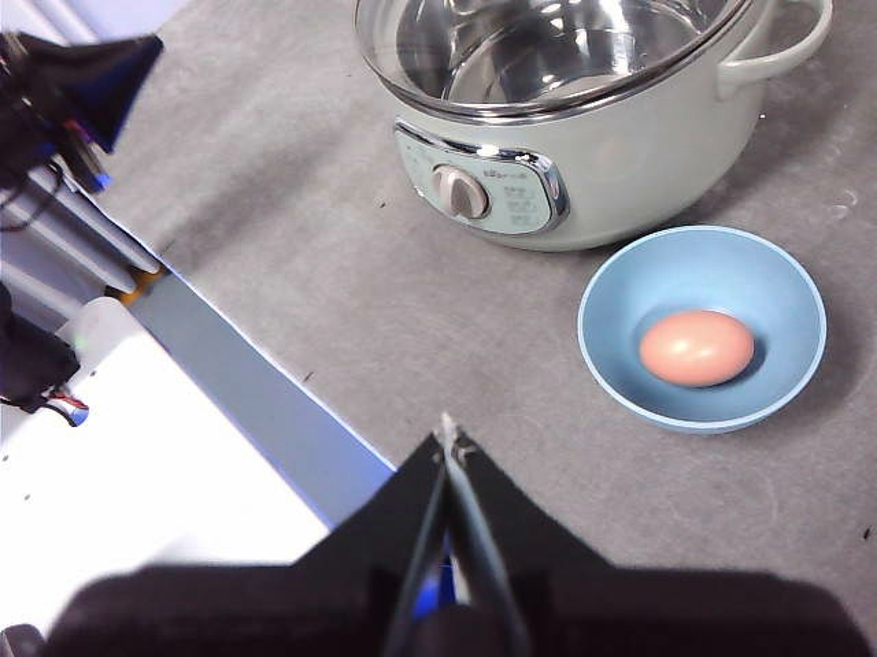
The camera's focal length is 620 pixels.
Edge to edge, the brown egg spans 4.2 cm.
